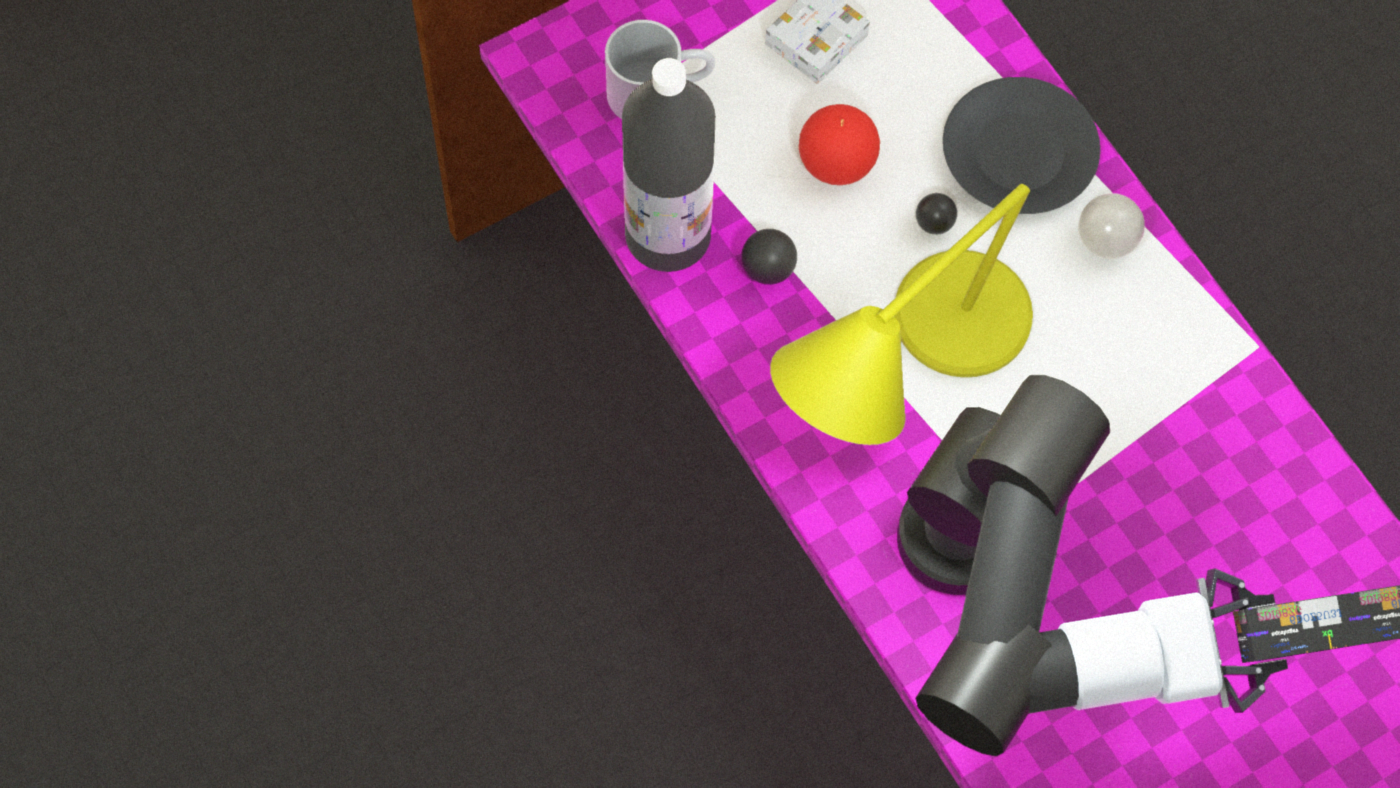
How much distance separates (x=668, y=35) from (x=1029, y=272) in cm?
44.2

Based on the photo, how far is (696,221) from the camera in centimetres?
244.4

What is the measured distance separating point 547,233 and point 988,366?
0.967 meters

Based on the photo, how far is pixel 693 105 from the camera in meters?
2.291

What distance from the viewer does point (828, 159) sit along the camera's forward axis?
98.66 inches

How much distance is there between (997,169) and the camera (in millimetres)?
2571

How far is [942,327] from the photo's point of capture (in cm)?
248.0

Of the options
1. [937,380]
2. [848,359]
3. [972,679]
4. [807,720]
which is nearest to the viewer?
[972,679]

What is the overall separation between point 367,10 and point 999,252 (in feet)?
4.287

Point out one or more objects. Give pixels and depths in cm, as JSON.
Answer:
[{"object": "bottle", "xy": [668, 169], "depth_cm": 233.0}, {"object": "ball", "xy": [769, 256], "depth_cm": 247.0}]

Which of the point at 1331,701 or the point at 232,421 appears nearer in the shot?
the point at 1331,701

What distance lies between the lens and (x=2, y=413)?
3.163 m

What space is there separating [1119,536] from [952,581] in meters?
0.181

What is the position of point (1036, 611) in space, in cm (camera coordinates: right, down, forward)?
(28.5, 18.4, 210.2)

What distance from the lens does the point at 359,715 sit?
300.6 centimetres

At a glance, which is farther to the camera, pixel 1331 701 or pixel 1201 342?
pixel 1201 342

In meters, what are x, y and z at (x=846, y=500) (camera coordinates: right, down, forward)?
(0.143, 0.104, 2.422)

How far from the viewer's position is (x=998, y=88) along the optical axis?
102.28 inches
